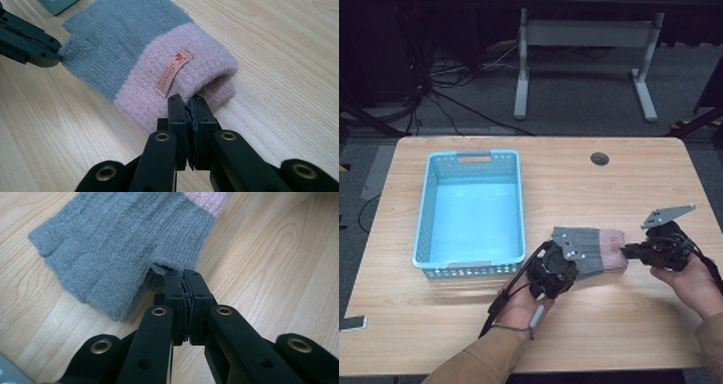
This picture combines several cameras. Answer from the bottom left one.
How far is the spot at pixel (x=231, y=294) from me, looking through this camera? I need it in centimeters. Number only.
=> 14.9
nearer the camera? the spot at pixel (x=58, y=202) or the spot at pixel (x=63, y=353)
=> spot at pixel (x=63, y=353)
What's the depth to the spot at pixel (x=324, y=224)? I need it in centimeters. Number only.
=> 17.9
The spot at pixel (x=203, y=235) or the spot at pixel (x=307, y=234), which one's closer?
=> spot at pixel (x=203, y=235)
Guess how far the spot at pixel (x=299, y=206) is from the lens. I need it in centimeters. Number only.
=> 18.7
